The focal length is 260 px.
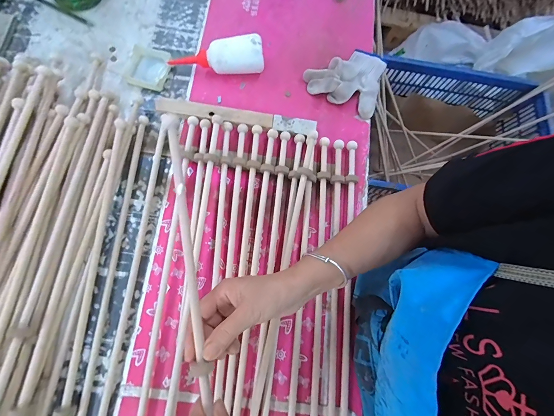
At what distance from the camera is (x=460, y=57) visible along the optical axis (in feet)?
3.664

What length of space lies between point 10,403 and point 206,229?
321 millimetres

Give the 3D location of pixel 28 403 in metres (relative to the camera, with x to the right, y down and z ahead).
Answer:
(-0.317, 0.249, 0.332)

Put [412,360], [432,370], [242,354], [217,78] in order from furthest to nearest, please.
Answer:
[217,78] > [242,354] > [412,360] > [432,370]

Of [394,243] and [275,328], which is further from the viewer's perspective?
[275,328]

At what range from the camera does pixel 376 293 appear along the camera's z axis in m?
0.401

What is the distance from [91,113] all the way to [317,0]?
20.12 inches

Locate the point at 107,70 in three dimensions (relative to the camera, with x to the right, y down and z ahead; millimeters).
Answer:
(-323, -263, 498)

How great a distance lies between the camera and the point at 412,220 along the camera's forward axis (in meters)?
0.339

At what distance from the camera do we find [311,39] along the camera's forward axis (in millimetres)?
538

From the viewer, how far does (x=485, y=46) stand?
105.2cm

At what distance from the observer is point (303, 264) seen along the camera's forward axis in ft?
1.068

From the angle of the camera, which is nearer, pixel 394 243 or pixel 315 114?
pixel 394 243

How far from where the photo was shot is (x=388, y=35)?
4.145 ft

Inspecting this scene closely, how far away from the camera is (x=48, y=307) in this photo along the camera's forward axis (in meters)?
0.365

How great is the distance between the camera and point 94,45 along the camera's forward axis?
0.510 m

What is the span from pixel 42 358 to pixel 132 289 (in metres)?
0.132

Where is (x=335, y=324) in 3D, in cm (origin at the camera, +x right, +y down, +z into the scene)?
(9.3, 18.6, 41.8)

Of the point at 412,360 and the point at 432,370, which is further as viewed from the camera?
the point at 412,360

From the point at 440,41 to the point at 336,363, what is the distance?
1322 mm

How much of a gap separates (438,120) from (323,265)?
987 mm

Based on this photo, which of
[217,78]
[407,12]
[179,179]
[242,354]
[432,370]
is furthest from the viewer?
[407,12]

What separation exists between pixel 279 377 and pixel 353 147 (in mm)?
399
